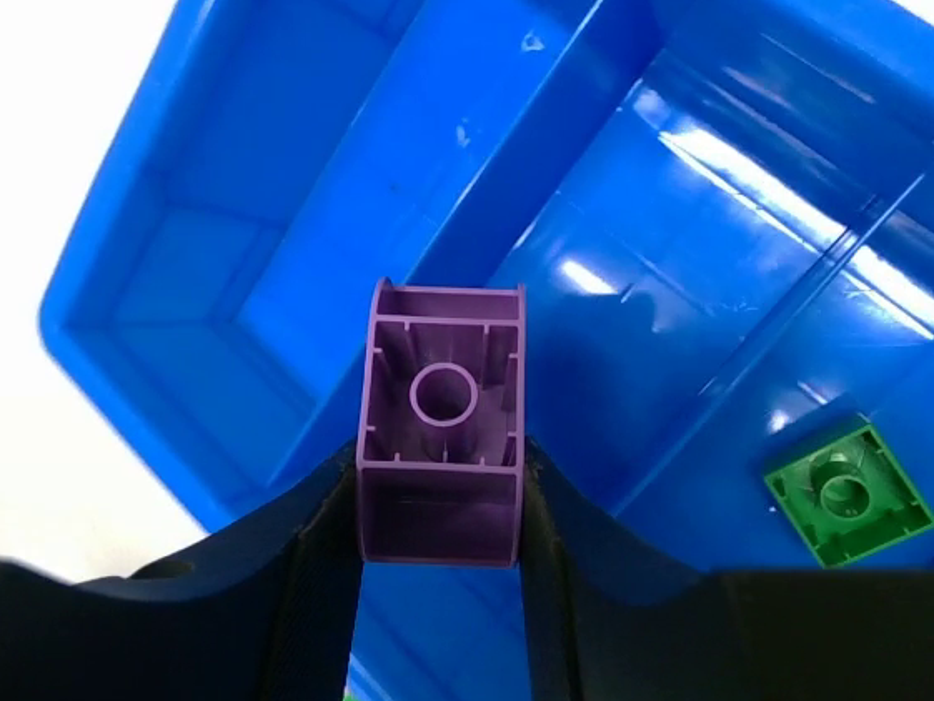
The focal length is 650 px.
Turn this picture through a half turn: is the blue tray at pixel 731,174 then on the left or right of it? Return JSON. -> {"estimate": "left"}
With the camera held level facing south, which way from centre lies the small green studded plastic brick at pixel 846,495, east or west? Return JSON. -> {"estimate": "west"}
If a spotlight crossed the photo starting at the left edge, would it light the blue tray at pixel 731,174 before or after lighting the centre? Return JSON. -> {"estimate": "after"}
